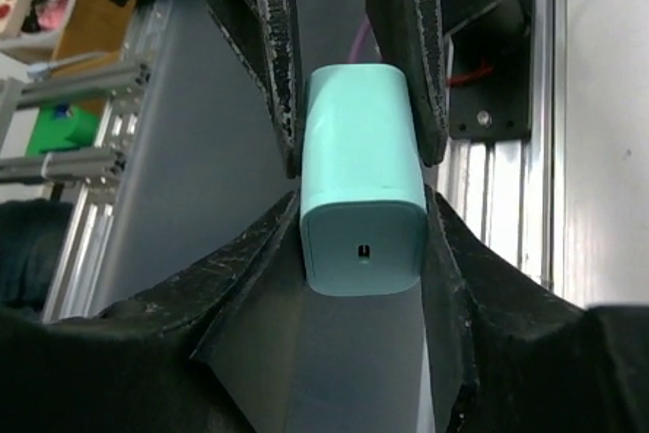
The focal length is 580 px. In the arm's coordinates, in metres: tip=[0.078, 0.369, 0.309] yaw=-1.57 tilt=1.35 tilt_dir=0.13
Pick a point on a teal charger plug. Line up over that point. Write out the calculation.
Teal charger plug: at (362, 217)
Going straight down, the gripper lands at: (364, 202)
Offset right in the picture ≈ 0.014 m
Offset up in the picture ≈ -0.013 m
Picture right, in the arm's axes = (cos(yaw), sin(yaw)) = (cos(-1.57), sin(-1.57)) = (0.001, -1.000)
Picture up, in the arm's axes = (-sin(yaw), cos(yaw)) = (1.000, 0.001)
Move = offset right · picture right + offset up · picture up = 0.014 · (0.001, -1.000) + (-0.013) · (1.000, 0.001) = (-0.013, -0.014) m
Goal = tip + move = (0.078, 0.369) + (-0.013, -0.014) = (0.065, 0.355) m
Distance to move = √((-0.013)² + (-0.014)²) = 0.019 m
Lined up to begin with (within 0.02 m)? 0.019 < 0.02, so yes
